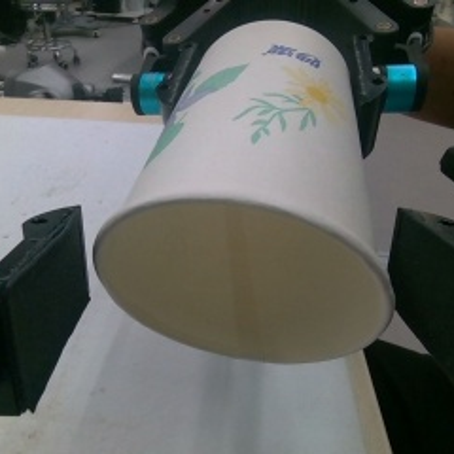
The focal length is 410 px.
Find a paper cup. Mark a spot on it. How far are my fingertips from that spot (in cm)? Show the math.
Where the fingertips would meet: pixel (235, 253), depth ≈ 11.4 cm
Paper cup: pixel (237, 265), depth ≈ 8.2 cm
Ahead = object depth - fingertip depth = 8.2 - 11.4 = -3.2 cm
Right of the fingertips ≈ -0.2 cm
Down from the fingertips ≈ 0.0 cm
Straight-line distance = √(ahead² + right² + down²) = √((-3.2)² + (-0.2)² + 0.0²) = 3.2 cm
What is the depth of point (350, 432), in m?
0.183
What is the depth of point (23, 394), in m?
0.076
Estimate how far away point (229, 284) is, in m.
0.087
